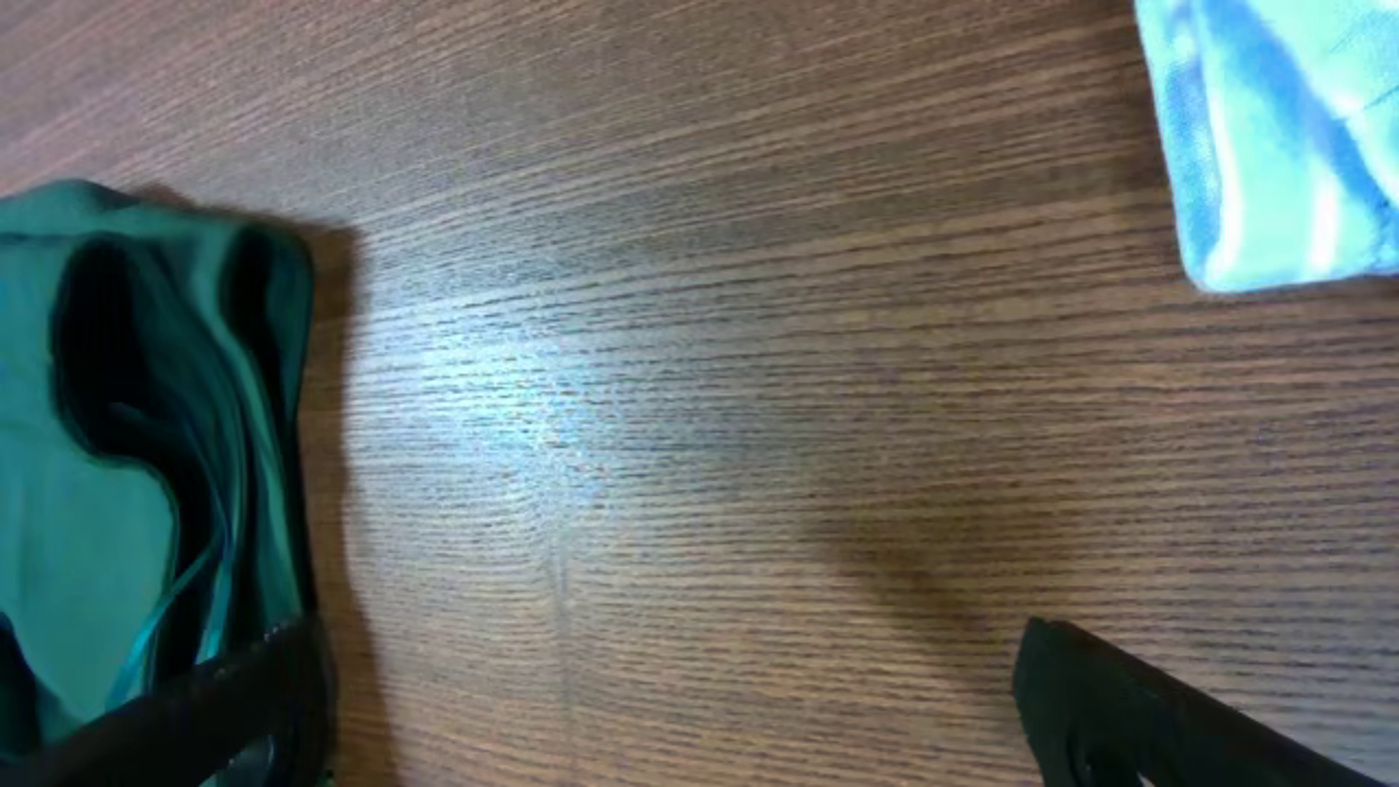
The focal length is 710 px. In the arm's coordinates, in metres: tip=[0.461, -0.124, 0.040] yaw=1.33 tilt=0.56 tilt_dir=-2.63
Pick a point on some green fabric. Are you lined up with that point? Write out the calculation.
Green fabric: at (154, 294)
Where the gripper would land: (793, 560)
Gap right in the picture ≈ -0.164 m
Gap up in the picture ≈ 0.056 m
Picture right, in the arm's axes = (cos(yaw), sin(yaw)) = (cos(1.33), sin(1.33)) = (0.238, 0.971)
Picture up, in the arm's axes = (-sin(yaw), cos(yaw)) = (-0.971, 0.238)
Move = gap right × picture right + gap up × picture up = -0.164 × (0.238, 0.971) + 0.056 × (-0.971, 0.238) = (-0.093, -0.146) m
New position = tip + move = (0.461, -0.124) + (-0.093, -0.146) = (0.368, -0.270) m
Distance to move = √((-0.093)² + (-0.146)²) = 0.173 m
Lined up (within 0.02 m)? 0.173 ≥ 0.02, so no
